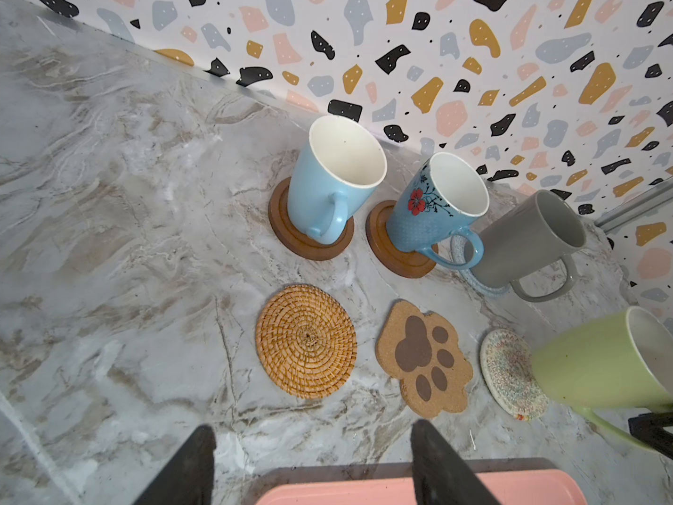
With the gripper at the image centre, which of its sides is less likely to bump the grey cup, right or left? Answer: Left.
After a quarter turn to the left, which edge would the grey-blue coaster at (x=460, y=248) be closer to, the bottom or top? Answer: Top.
If the grey cup were moved to the opposite side of the gripper, would it then be to the right of the gripper from the camera's view? Answer: No.
Which half of a non-mirrored copy of this photo contains the green mug, right or left? Answer: Right.
